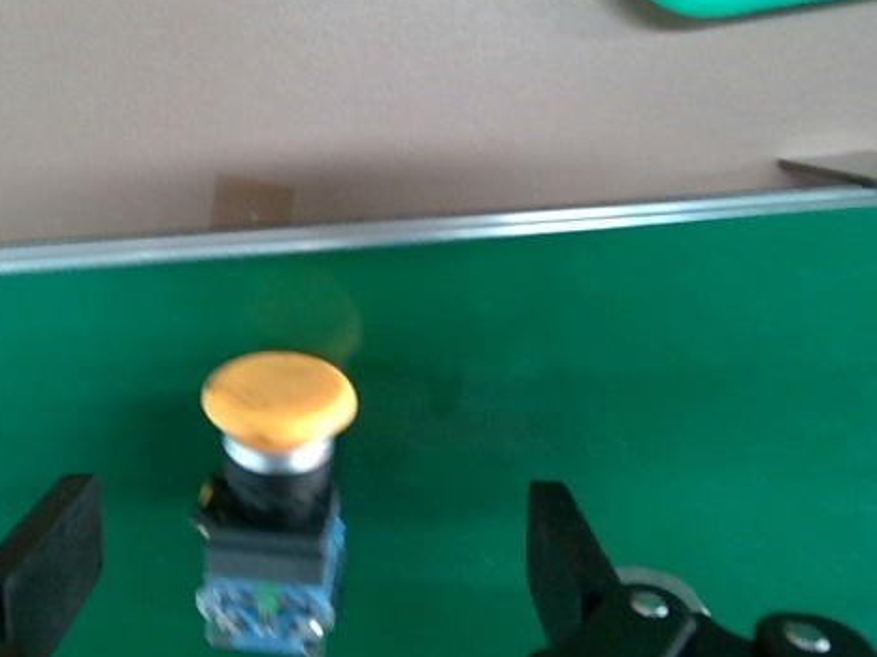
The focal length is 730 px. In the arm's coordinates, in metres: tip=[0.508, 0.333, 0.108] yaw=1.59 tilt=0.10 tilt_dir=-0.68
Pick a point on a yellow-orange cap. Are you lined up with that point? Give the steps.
Yellow-orange cap: pixel (278, 401)
Spot straight below the gripper: (327, 466)
Error right in the picture ~ -0.013 m
Error up in the picture ~ 0.016 m
Picture right, in the arm's axes = (cos(yaw), sin(yaw)) = (cos(1.59), sin(1.59)) = (-0.019, 1.000)
Picture up, in the arm's axes = (-sin(yaw), cos(yaw)) = (-1.000, -0.019)
Move = error right * picture right + error up * picture up = -0.013 * (-0.019, 1.000) + 0.016 * (-1.000, -0.019) = (-0.016, -0.013) m
New position = tip + move = (0.508, 0.333) + (-0.016, -0.013) = (0.492, 0.320) m
Length of the move = sqrt((-0.016)**2 + (-0.013)**2) = 0.021 m
Lined up (within 0.02 m)? 0.021 >= 0.02, so no
